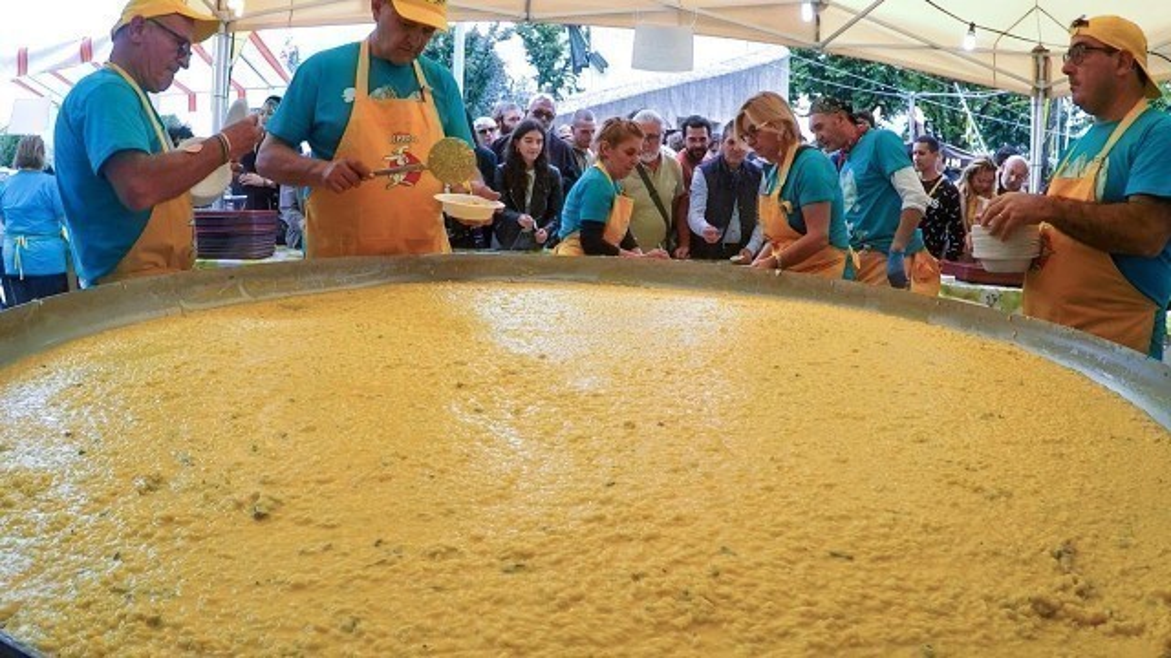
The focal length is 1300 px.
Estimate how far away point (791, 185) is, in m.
4.51
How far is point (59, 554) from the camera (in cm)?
183.5
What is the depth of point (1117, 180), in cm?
347.2
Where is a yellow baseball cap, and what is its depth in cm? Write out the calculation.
Position in the image: (1120, 41)
Edge pixels: (1082, 17), (1160, 92)
Apparent size = √((1160 − 1082)² + (92 − 17)²) = 108 px
Actual size ≈ 29.2 cm
Depth = focal length × actual size ÷ apparent size = 1300 × 29.2 ÷ 108 = 351.5 cm
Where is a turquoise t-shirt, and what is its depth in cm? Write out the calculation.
Position in the image: (85, 178)
Edge pixels: (92, 282), (103, 70)
Apparent size = √((103 − 92)² + (282 − 70)²) = 212 px
Actual size ≈ 54.2 cm
Depth = focal length × actual size ÷ apparent size = 1300 × 54.2 ÷ 212 = 332.4 cm
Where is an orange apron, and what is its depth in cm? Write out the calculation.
Position in the image: (1087, 269)
Edge pixels: (1071, 152), (1095, 335)
Apparent size = √((1095 − 1071)² + (335 − 152)²) = 185 px
Actual size ≈ 49.4 cm
Depth = focal length × actual size ÷ apparent size = 1300 × 49.4 ÷ 185 = 347.1 cm
